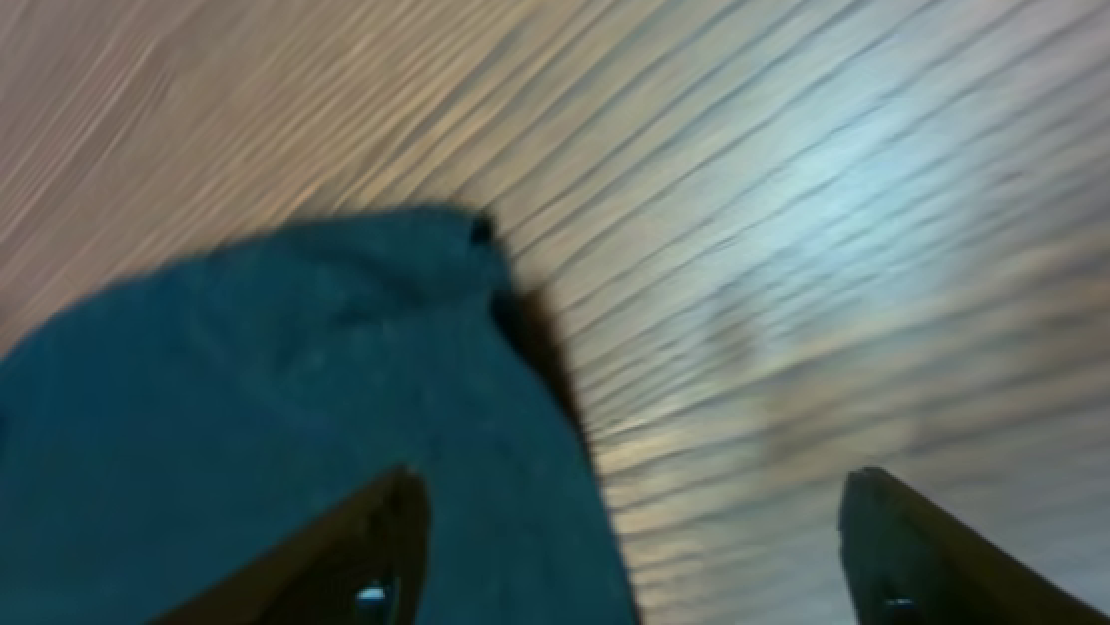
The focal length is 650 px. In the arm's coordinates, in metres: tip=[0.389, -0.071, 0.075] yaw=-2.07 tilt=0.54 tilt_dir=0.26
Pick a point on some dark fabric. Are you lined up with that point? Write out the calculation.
Dark fabric: pixel (300, 362)
Spot straight below the gripper: (753, 383)
Offset right in the image: about -0.164 m
Offset up in the image: about -0.008 m (measured in the arm's xy plane; from this camera angle, the point appears above the landing spot)
Image right, in the arm's axes = (cos(yaw), sin(yaw)) = (cos(-2.07), sin(-2.07)) = (-0.479, -0.878)
Image up, in the arm's axes = (-sin(yaw), cos(yaw)) = (0.878, -0.479)
Move = offset right * image right + offset up * image up = -0.164 * (-0.479, -0.878) + (-0.008) * (0.878, -0.479) = (0.072, 0.148) m
New position = tip + move = (0.389, -0.071) + (0.072, 0.148) = (0.461, 0.077) m
Distance to move = sqrt(0.072^2 + 0.148^2) = 0.165 m
Lined up (within 0.02 m)? 0.165 >= 0.02, so no
